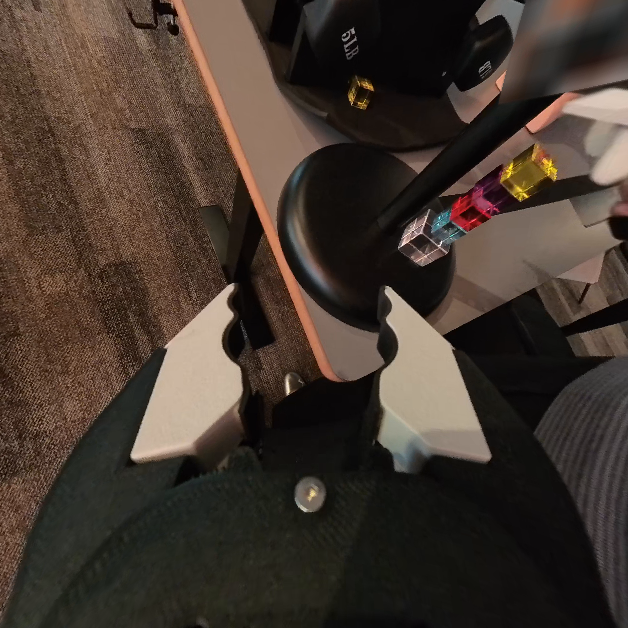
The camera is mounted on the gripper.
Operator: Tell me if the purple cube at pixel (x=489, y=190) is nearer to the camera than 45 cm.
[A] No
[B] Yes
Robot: B
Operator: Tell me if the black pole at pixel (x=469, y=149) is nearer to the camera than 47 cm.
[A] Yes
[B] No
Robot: A
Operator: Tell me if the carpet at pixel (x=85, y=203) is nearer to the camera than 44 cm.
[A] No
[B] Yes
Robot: A
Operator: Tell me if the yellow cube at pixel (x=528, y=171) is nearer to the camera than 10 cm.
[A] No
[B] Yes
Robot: A
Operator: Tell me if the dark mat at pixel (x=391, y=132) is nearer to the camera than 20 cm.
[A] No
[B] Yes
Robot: A
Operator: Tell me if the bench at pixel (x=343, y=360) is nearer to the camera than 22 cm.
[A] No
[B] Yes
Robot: A
